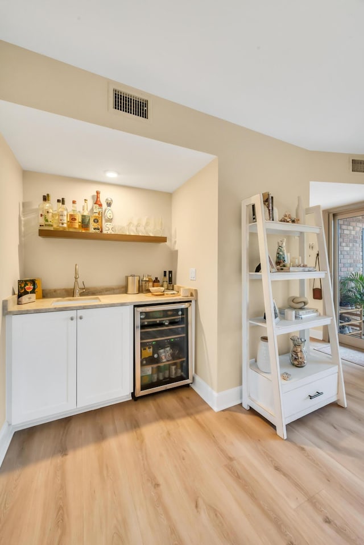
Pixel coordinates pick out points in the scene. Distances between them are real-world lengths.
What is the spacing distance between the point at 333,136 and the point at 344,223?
1739 millimetres

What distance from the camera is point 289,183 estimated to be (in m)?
2.31

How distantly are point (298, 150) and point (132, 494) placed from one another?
3160mm

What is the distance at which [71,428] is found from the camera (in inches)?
68.4

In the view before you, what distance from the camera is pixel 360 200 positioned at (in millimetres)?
3205

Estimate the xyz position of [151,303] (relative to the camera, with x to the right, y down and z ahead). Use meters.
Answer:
(-0.29, 0.29, 2.11)

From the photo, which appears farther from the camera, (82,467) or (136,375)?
(136,375)

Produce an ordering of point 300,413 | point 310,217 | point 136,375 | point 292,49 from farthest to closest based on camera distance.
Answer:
1. point 310,217
2. point 136,375
3. point 300,413
4. point 292,49

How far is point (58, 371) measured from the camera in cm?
177

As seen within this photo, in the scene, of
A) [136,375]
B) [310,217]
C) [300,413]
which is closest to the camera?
[300,413]

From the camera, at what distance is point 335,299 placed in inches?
140

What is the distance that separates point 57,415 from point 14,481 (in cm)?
53

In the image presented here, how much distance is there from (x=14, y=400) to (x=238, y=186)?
2456 millimetres

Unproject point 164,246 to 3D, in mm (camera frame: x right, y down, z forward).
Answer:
(-226, -330, 2832)

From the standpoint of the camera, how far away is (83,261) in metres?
2.42

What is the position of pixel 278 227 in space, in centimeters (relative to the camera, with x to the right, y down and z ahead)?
(79, -37, 185)

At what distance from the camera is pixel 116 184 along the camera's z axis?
101 inches

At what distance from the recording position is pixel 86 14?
116cm

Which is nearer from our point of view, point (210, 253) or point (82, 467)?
point (82, 467)

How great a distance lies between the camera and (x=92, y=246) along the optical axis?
246 cm

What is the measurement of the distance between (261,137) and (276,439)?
2560 mm

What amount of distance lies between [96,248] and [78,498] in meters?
1.99
